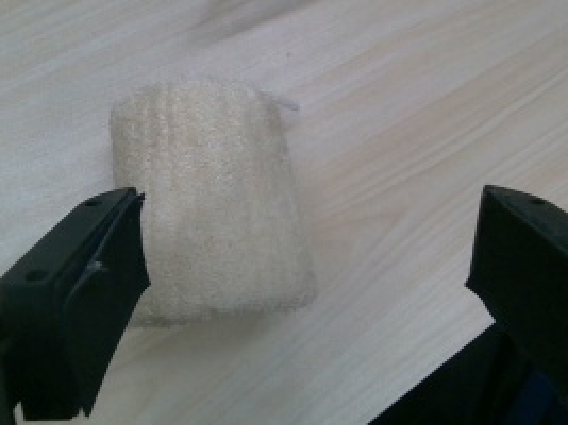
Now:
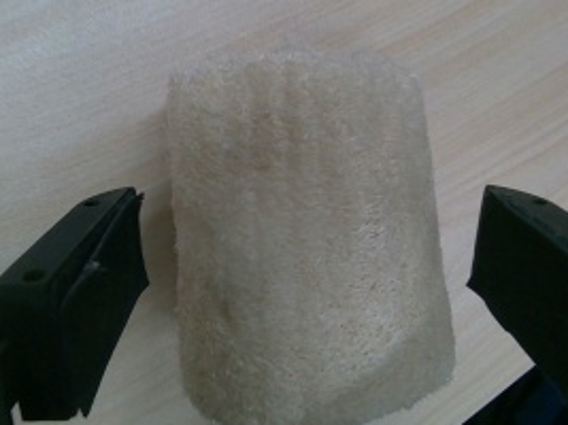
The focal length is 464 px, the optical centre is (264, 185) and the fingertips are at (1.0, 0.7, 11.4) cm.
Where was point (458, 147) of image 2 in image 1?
[357, 163]
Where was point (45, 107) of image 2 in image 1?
[34, 142]
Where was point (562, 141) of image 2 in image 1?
[451, 156]
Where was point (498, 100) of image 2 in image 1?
[387, 127]
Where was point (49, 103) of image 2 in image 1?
[38, 138]
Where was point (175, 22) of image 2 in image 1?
[129, 82]
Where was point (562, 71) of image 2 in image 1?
[441, 102]
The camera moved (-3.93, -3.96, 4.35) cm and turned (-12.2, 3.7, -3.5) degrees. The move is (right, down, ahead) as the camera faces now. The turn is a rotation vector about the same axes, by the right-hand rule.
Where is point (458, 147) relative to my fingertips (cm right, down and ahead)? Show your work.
Match in image 1: (357, 163)
Lens distortion: small
With the camera's turn undone = (357, 163) rotated by (12.2, -3.7, 3.5) degrees = (333, 67)
Shift in x = 333 - 458 = -125 px
Pixels from centre = 333 - 264 = 69 px
Depth = (focal length * move right - pixels from centre * move ahead) / shift = (464 * (-3.93) - 69 * 4.35) / (-125) = (-1823.52 - 300.15) / (-125) = -2123.67 / (-125) = 17.0 cm
Right of the camera = (x - centre x) * depth / focal length = (458 - 264) * 17.0 / 464 = 7.1 cm
Down from the camera = (y - centre y) * depth / focal length = (147 - 185) * 17.0 / 464 = -1.4 cm
Offset = (right, down, depth) - fingertips = (7.1, -1.4, 17.0) - (1.0, 0.7, 11.4) = (6.1, -2.1, 5.6) cm
Between the fingers? no
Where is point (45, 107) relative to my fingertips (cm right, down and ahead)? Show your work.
Match in image 1: (34, 142)
Lens distortion: small
With the camera's turn undone = (34, 142) rotated by (12.2, -3.7, 3.5) degrees = (-11, 19)
Shift in y = 19 - 107 = -88 px
Pixels from centre = 19 - 185 = -166 px
Depth = (focal length * move down - pixels from centre * move ahead) / shift = (464 * (-3.96) - (-166) * 4.35) / (-88) = (-1837.44 - (-722.1)) / (-88) = -1115.34 / (-88) = 12.7 cm
Right of the camera = (x - centre x) * depth / focal length = (45 - 264) * 12.7 / 464 = -6.0 cm
Down from the camera = (y - centre y) * depth / focal length = (107 - 185) * 12.7 / 464 = -2.1 cm
Offset = (right, down, depth) - fingertips = (-6.0, -2.1, 12.7) - (1.0, 0.7, 11.4) = (-7.0, -2.8, 1.3) cm
Between the fingers? no
